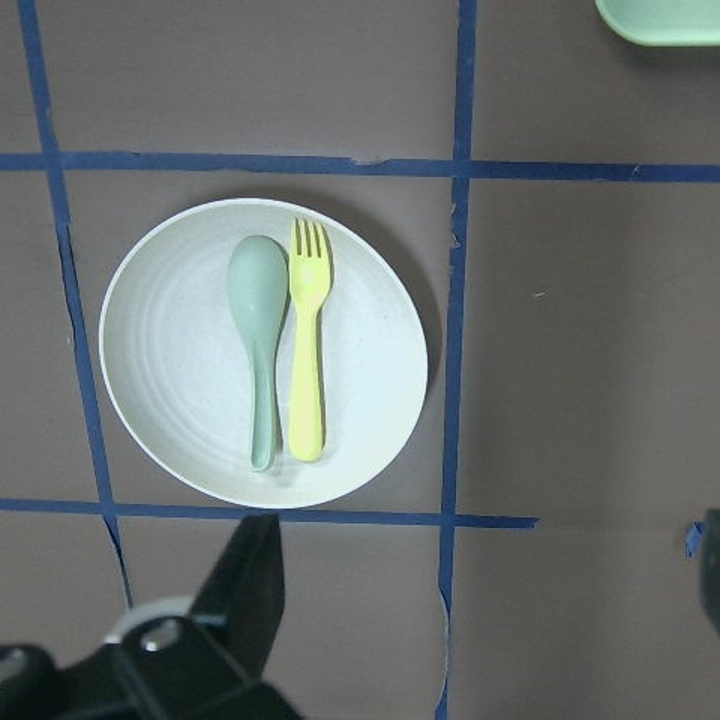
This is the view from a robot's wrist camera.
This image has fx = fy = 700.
[INFO] vertical aim offset for the fork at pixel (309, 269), gripper frame: 4 centimetres up
[INFO] gripper-frame vertical shift to the spoon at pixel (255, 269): 4 centimetres up
[INFO] the spoon horizontal side vs hand: Left
